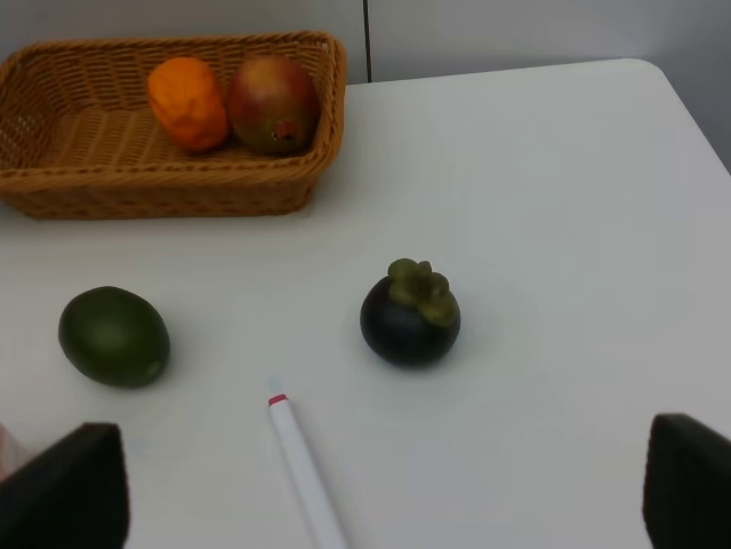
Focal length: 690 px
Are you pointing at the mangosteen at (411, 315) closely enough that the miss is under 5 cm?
no

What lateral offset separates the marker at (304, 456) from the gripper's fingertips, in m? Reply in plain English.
The side offset from the fingertips to the marker at (304, 456) works out to 0.037 m left.

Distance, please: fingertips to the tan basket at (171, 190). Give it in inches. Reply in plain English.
The distance from the fingertips to the tan basket at (171, 190) is 16.5 in.

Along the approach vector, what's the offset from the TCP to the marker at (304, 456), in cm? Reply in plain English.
Looking down the gripper's axis, the fingertips are behind the marker at (304, 456) by 22.1 cm.

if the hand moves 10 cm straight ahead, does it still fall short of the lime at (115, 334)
yes

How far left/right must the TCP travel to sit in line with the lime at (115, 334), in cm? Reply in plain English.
To be in line with the lime at (115, 334), the fingertips should slide 14.9 cm left.

